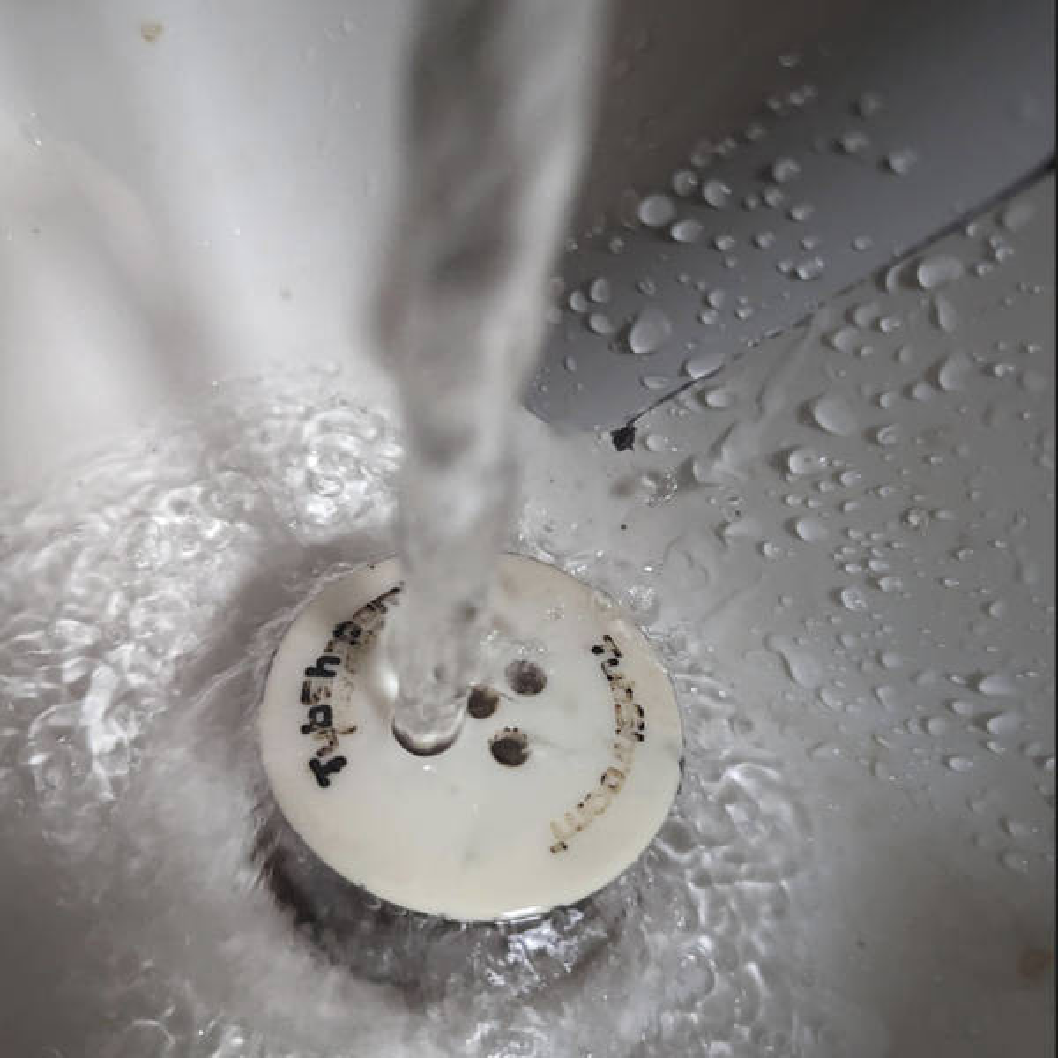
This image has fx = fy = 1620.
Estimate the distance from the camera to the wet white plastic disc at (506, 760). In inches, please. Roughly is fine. ~11 inches.
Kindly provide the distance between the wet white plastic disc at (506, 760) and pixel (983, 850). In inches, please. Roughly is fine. ~3 inches.
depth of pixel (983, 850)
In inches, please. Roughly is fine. ~10 inches.
